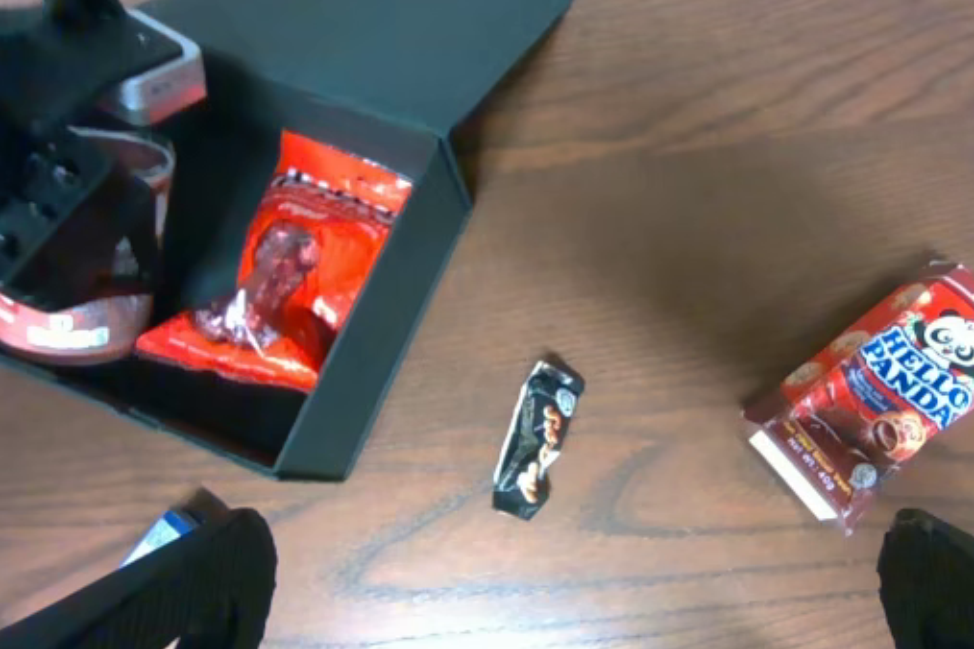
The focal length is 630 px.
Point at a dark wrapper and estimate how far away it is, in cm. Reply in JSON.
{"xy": [552, 390], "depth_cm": 34.0}
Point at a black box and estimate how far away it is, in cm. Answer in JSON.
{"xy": [352, 66], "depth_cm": 32.6}
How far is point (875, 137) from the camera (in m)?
0.396
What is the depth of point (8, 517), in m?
0.344
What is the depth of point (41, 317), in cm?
28.8
